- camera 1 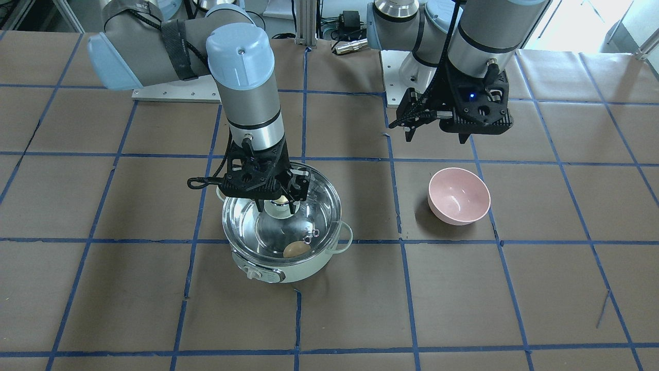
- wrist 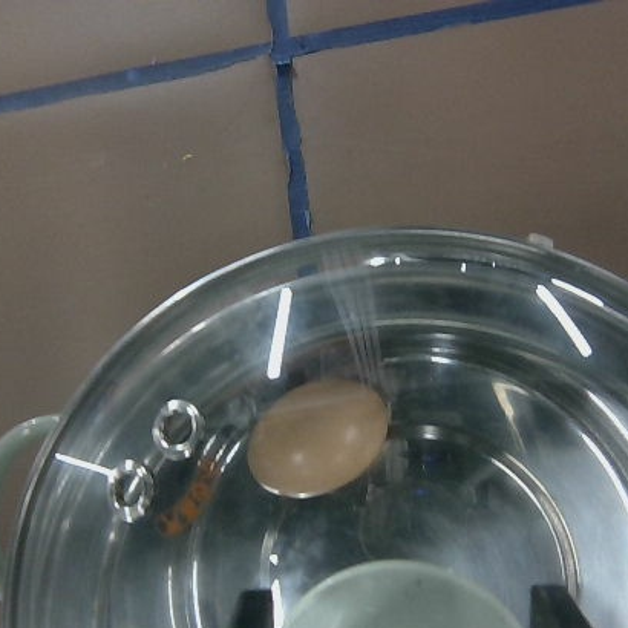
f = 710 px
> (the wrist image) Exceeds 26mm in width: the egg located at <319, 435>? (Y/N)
Y
